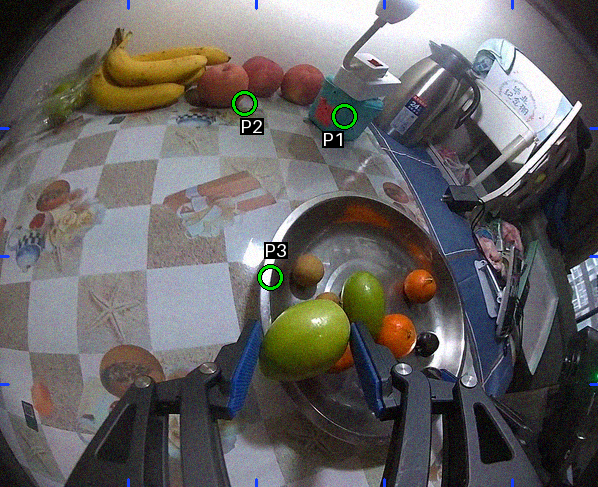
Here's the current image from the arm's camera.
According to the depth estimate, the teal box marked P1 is 0.27 m from the camera.
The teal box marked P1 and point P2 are 0.15 m apart.
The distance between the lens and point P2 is 0.28 m.
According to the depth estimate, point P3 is 0.15 m from the camera.
